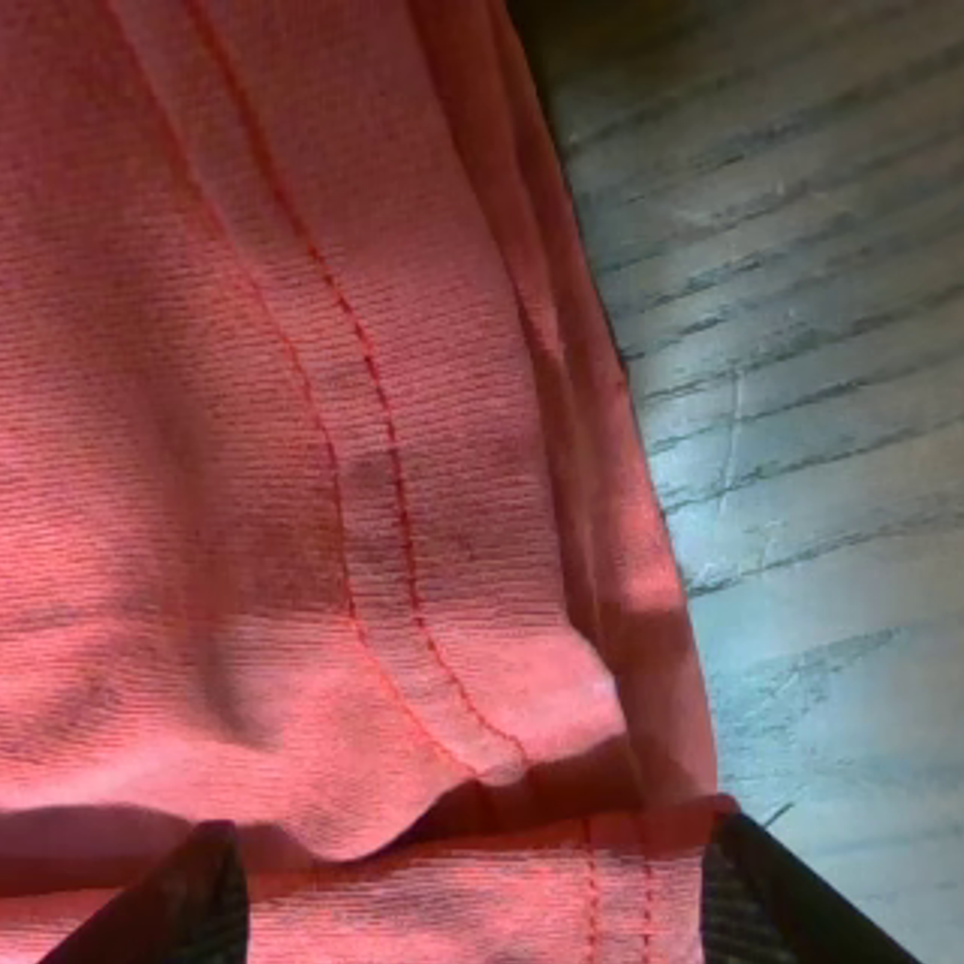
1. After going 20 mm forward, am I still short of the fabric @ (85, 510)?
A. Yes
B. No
B
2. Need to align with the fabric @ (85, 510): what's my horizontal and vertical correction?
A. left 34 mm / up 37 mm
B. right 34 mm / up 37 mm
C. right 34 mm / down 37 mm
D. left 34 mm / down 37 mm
A
